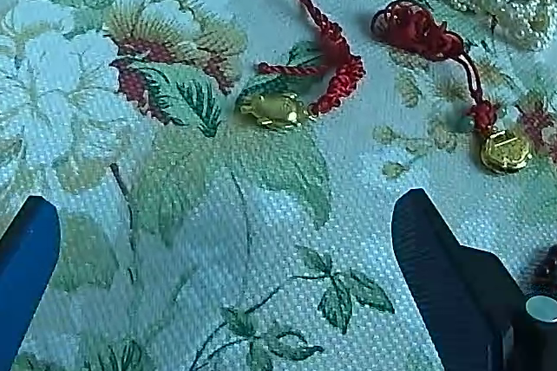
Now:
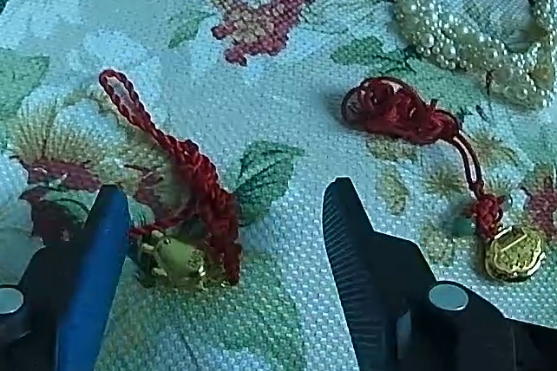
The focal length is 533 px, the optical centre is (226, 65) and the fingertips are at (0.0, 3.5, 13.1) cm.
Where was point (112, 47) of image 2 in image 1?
out of view
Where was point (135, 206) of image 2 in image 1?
[203, 77]
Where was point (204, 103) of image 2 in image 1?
[263, 10]
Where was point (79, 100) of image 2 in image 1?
out of view
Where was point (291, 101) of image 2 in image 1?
[331, 16]
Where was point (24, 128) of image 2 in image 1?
[117, 16]
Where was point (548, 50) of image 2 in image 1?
[546, 6]
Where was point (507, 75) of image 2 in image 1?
[508, 18]
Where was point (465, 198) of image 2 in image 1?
[467, 104]
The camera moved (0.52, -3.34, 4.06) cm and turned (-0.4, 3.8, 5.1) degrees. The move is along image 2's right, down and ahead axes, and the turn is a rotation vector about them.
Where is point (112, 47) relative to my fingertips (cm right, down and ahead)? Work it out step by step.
Same point in image 1: out of view, so can't triangulate
Estimated depth ≈ 16.6 cm
Right of the camera = (x - centre x) * depth / focal length = (112 - 226) * 16.6 / 533 = -3.6 cm
Down from the camera = (y - centre y) * depth / focal length = (47 - 65) * 16.6 / 533 = -0.6 cm
From the fingertips = (right, down, depth) - fingertips = (-3.6, -0.6, 16.6) - (0.0, 3.5, 13.1) = (-3.6, -4.1, 3.5) cm
Between the fingers? no
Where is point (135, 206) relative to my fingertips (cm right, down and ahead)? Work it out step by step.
Same point in image 1: (203, 77)
Lens distortion: small
Without the rotation = (203, 77) rotated by (0.4, -3.8, -5.1) degrees = (168, 77)
Disparity in y = 77 - 206 = -129 px
Pixels from centre = 77 - 65 = 12 px
Depth = (focal length * move down - pixels from centre * move ahead) / disparity = (533 * (-3.34) - 12 * 4.06) / (-129) = (-1780.22 - 48.72) / (-129) = -1828.94 / (-129) = 14.2 cm
Right of the camera ≈ -2.5 cm
Down from the camera ≈ 3.9 cm
From the fingertips = (right, down, depth) - fingertips = (-2.5, 3.9, 14.2) - (0.0, 3.5, 13.1) = (-2.5, 0.4, 1.1) cm
Between the fingers? maybe
